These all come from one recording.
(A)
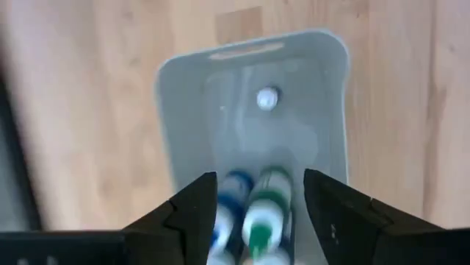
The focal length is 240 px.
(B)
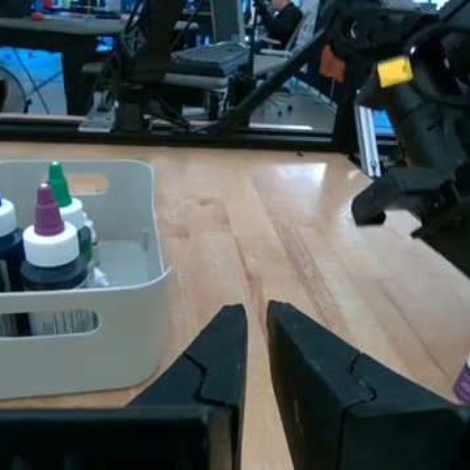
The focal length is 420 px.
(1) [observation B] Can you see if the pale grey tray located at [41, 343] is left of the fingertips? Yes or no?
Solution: yes
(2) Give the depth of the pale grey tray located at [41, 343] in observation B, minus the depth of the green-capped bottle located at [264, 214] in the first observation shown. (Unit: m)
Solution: 0.052
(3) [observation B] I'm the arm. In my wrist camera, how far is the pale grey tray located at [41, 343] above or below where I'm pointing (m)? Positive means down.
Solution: 0.077
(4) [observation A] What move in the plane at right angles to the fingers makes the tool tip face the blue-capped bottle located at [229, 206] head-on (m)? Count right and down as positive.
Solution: (-0.017, 0.068)
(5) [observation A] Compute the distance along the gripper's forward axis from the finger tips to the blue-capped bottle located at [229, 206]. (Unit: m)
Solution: 0.069
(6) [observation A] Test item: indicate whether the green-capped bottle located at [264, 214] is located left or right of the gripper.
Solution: right
